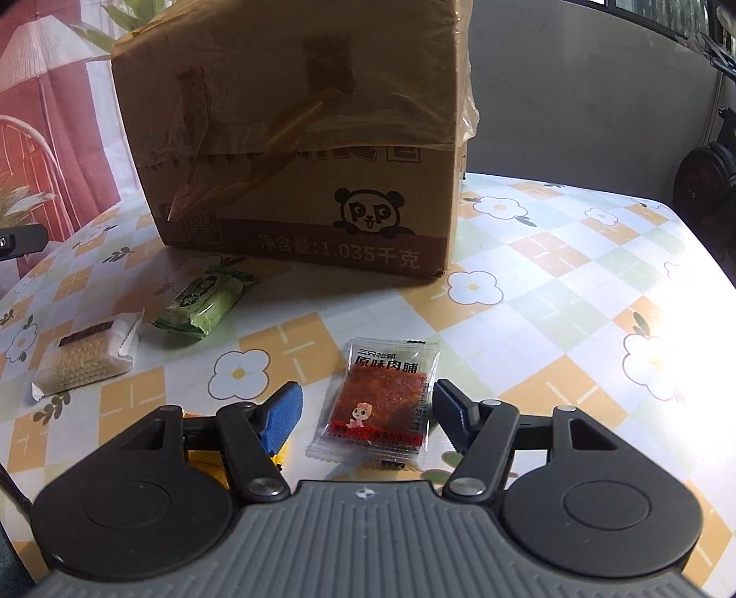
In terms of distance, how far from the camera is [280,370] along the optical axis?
0.622ft

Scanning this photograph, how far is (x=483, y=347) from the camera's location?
18.9 centimetres

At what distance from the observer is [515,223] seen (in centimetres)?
29.7

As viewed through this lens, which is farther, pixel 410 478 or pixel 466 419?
pixel 410 478

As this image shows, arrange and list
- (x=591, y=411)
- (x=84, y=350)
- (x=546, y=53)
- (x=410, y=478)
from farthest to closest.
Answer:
(x=546, y=53) > (x=84, y=350) > (x=591, y=411) > (x=410, y=478)

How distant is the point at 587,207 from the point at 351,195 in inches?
11.48

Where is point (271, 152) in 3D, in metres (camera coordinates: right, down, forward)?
(-0.057, -0.092, 0.190)

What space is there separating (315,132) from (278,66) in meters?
0.050

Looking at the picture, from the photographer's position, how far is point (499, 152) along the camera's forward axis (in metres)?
1.309

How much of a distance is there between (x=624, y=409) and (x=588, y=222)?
0.750 feet

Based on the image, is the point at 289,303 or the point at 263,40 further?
the point at 289,303

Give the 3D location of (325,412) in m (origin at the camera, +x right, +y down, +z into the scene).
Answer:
(-0.018, 0.051, 0.156)

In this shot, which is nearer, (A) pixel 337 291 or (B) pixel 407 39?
(B) pixel 407 39

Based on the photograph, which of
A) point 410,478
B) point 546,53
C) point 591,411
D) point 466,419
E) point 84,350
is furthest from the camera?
point 546,53

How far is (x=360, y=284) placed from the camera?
244 millimetres

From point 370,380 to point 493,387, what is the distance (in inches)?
2.64

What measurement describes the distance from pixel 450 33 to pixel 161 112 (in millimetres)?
223

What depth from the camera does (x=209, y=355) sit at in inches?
7.92

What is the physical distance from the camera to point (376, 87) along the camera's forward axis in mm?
163

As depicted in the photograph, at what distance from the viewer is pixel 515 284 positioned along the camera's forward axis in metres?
0.229

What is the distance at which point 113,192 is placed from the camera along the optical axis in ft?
1.715

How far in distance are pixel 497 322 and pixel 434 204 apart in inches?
3.25

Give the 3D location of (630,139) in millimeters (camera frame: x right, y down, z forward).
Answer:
(1192, -736, 1063)
